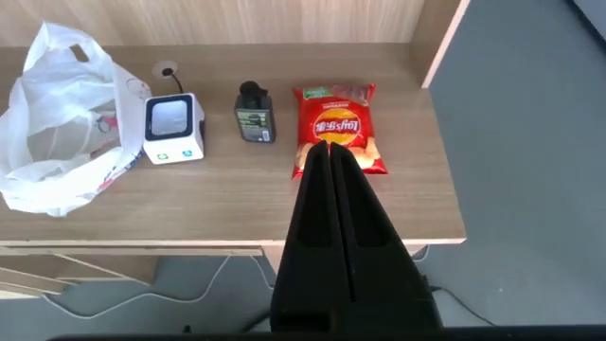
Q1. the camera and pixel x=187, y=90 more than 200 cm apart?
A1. no

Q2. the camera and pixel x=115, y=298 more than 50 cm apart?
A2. yes

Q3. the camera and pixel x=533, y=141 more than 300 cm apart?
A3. no

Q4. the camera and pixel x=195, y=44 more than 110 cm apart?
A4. no

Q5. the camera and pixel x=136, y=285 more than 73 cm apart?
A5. yes

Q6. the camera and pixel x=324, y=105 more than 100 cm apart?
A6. no

